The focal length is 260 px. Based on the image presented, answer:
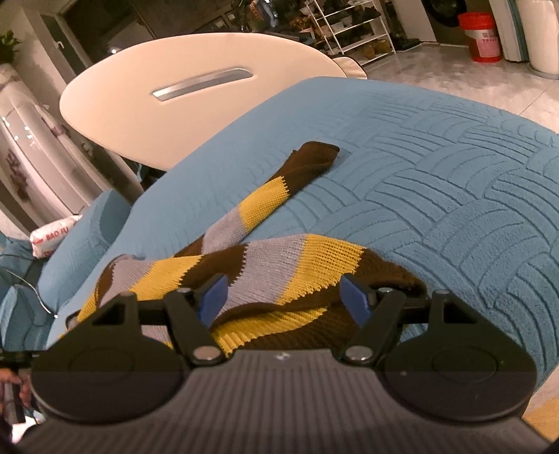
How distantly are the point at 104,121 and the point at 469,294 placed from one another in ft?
3.798

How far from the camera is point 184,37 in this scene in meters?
0.715

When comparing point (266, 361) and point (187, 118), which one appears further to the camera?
point (187, 118)

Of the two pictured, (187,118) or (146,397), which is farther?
(187,118)

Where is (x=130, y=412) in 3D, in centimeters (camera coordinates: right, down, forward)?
(-3.1, 3.9, 3.5)

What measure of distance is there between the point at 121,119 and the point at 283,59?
67.8cm

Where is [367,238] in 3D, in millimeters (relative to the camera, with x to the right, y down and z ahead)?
(87, 18, 264)

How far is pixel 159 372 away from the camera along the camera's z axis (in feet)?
0.156

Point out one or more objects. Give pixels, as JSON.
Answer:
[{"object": "white packet", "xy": [52, 234]}, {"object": "knitted sweater", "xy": [279, 265]}, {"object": "blue quilted bed", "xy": [436, 182]}, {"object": "red bucket", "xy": [481, 36]}, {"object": "white oval table", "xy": [196, 87]}]

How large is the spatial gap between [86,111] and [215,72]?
55.3 cm

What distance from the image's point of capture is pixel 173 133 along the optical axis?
2.997ft

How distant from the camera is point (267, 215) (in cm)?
37.1

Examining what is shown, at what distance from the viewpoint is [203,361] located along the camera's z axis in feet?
0.177

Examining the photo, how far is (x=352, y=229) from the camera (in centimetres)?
28.3

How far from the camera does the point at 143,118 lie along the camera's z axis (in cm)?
84.3

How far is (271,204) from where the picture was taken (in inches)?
14.57

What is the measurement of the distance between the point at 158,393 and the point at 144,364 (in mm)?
10

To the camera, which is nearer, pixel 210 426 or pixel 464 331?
pixel 210 426
